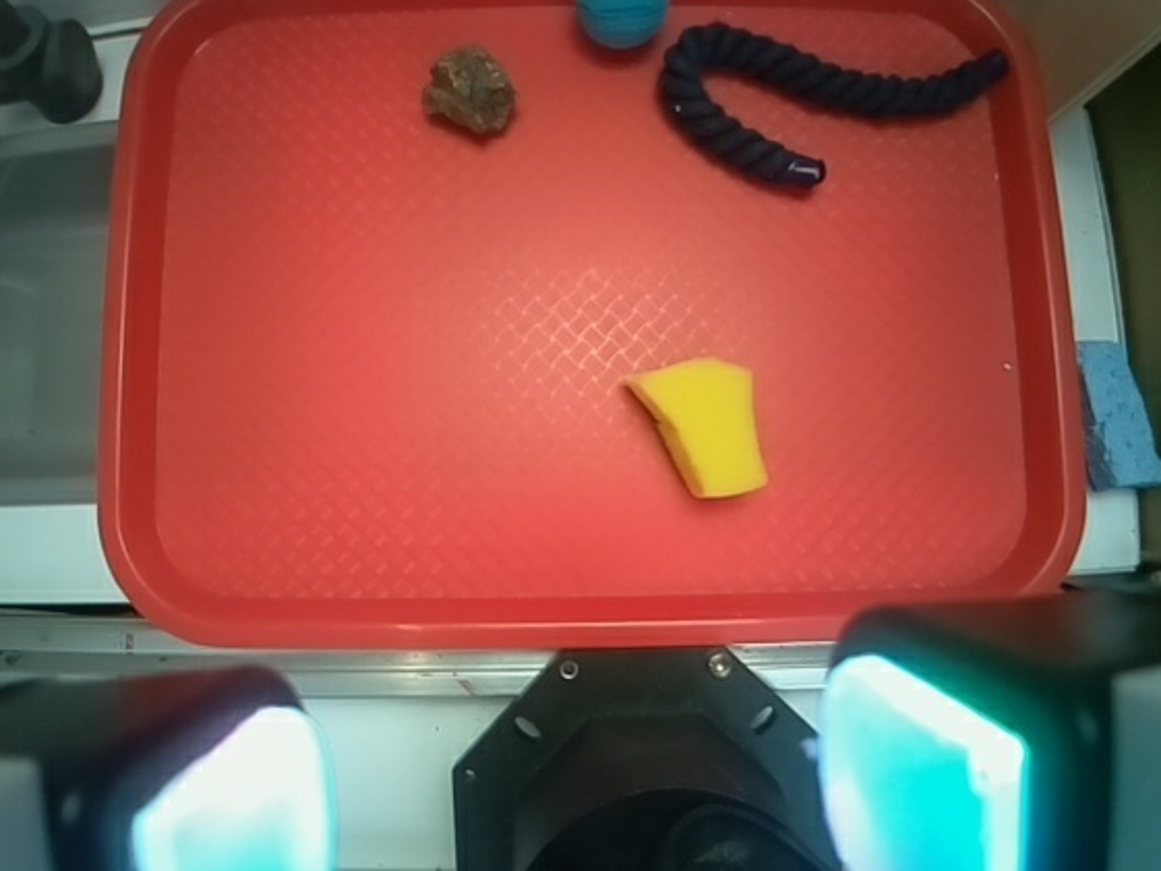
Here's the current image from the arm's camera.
In camera coordinates, the red tray has a depth of 11 in.
The yellow sponge wedge is at a depth of 11 in.
distance from the yellow sponge wedge at pixel [704, 427] to the rock at pixel [468, 89] is roughly 7 in
